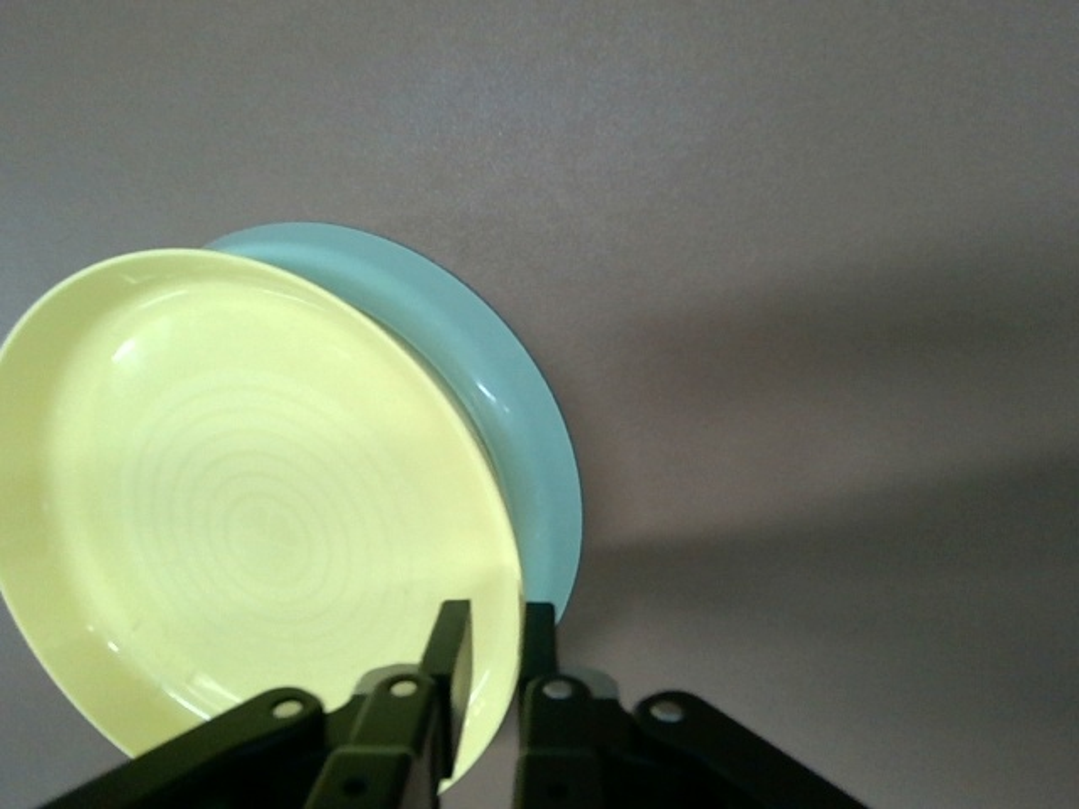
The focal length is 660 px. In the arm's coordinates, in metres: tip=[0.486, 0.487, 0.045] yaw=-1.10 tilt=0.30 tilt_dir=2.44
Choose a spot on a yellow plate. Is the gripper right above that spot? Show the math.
Yellow plate: pixel (255, 504)
Spot straight below the gripper: (538, 578)
Error right in the image ~ -0.090 m
Error up in the image ~ 0.020 m
Image right, in the arm's axes = (cos(yaw), sin(yaw)) = (cos(-1.10), sin(-1.10)) = (0.454, -0.891)
Image up, in the arm's axes = (-sin(yaw), cos(yaw)) = (0.891, 0.454)
Move = error right * image right + error up * image up = -0.090 * (0.454, -0.891) + 0.020 * (0.891, 0.454) = (-0.023, 0.089) m
New position = tip + move = (0.486, 0.487) + (-0.023, 0.089) = (0.463, 0.576) m
Length of the move = sqrt((-0.023)**2 + 0.089**2) = 0.092 m
Lined up (within 0.02 m)? 0.092 >= 0.02, so no
